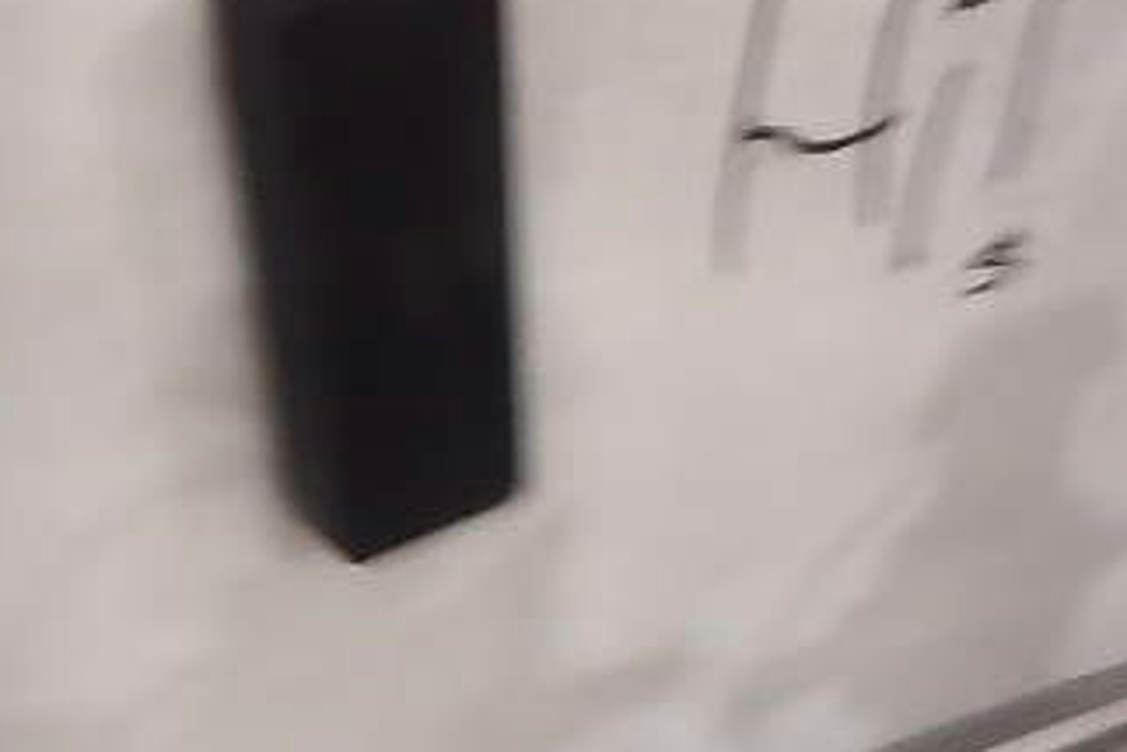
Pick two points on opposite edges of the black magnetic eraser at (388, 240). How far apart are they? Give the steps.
True size ≈ 5.3 cm
Endpoints: (253, 254), (504, 229)
Size in pixels = √((504 − 253)² + (254 − 229)²) = 252 px
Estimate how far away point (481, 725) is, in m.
0.444
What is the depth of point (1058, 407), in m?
0.511
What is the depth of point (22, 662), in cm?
35.3
